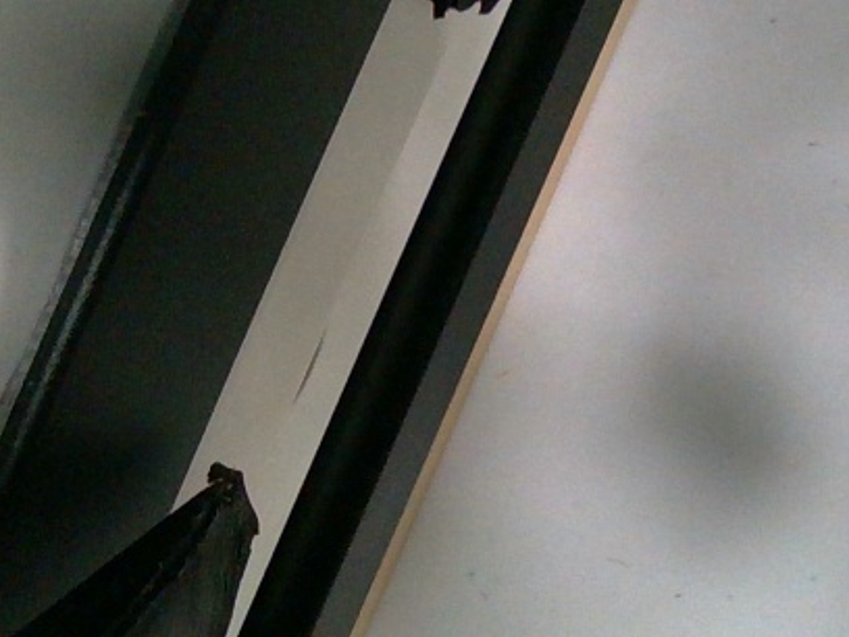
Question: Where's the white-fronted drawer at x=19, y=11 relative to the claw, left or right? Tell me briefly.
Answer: It's left for the white-fronted drawer at x=19, y=11.

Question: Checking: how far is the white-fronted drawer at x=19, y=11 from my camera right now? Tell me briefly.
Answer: 72 millimetres or so.

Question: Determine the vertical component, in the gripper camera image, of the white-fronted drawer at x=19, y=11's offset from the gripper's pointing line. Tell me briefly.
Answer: The white-fronted drawer at x=19, y=11 is 56 millimetres up.

